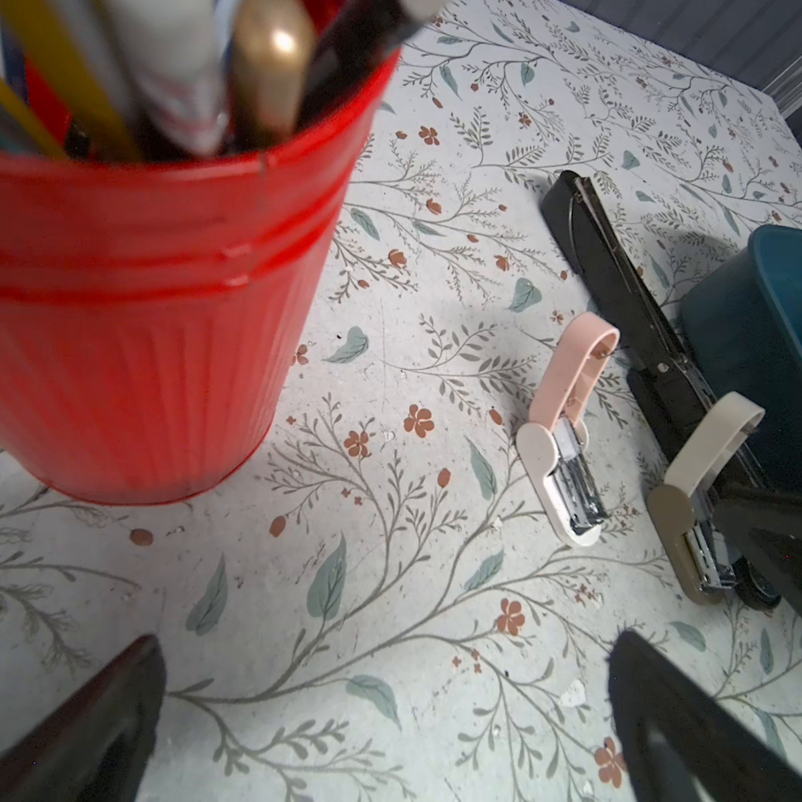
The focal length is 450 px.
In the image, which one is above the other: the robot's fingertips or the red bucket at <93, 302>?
the red bucket at <93, 302>

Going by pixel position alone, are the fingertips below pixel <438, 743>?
no

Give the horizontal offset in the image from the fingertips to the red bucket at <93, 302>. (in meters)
left: 0.037 meters

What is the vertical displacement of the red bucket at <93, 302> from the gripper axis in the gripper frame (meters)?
up: 0.072 meters

